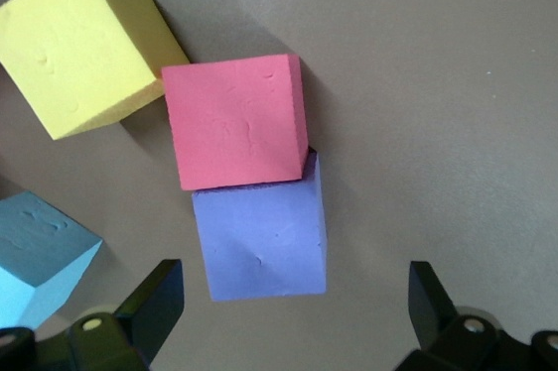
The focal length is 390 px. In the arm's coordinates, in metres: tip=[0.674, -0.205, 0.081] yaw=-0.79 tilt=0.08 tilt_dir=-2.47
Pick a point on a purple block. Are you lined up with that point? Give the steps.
Purple block: at (263, 237)
Going straight down, the gripper lands at: (299, 253)
Offset right in the picture ~ -0.018 m
Offset up in the picture ~ 0.008 m
Picture right, in the arm's axes = (cos(yaw), sin(yaw)) = (cos(-0.79), sin(-0.79)) = (0.704, -0.710)
Picture up, in the arm's axes = (-sin(yaw), cos(yaw)) = (0.710, 0.704)
Move = offset right * picture right + offset up * picture up = -0.018 * (0.704, -0.710) + 0.008 * (0.710, 0.704) = (-0.007, 0.018) m
Target = tip + move = (0.674, -0.205) + (-0.007, 0.018) = (0.667, -0.187) m
Distance to move = sqrt((-0.007)**2 + 0.018**2) = 0.019 m
Lined up (within 0.02 m)? 0.019 < 0.02, so yes
